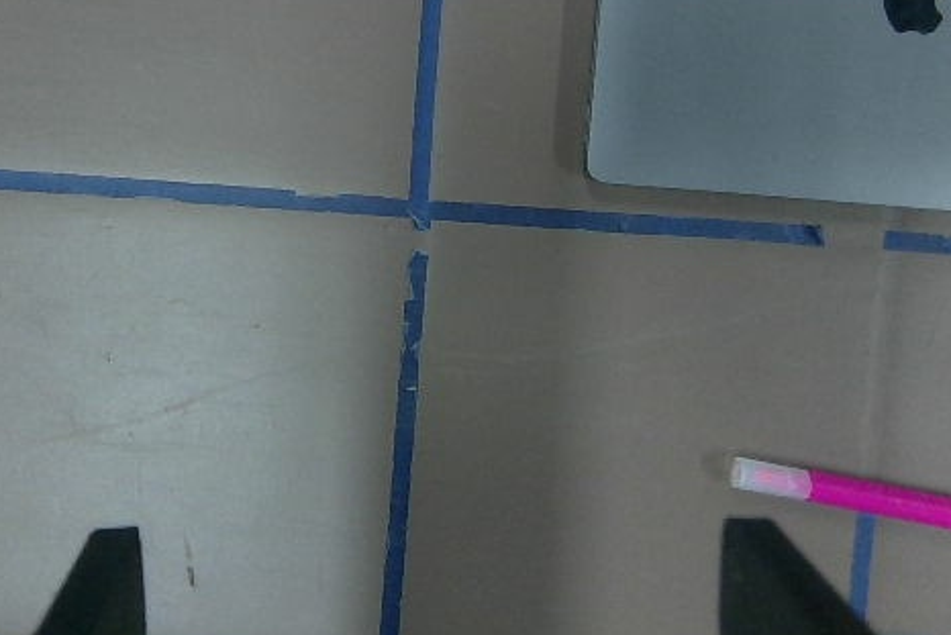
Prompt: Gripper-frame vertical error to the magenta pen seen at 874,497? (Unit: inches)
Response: You'd move 4.8 inches down.

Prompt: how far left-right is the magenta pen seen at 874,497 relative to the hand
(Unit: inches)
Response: My estimate is 9.8 inches right.

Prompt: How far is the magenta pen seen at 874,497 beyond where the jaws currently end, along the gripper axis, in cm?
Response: Close to 30.1 centimeters.

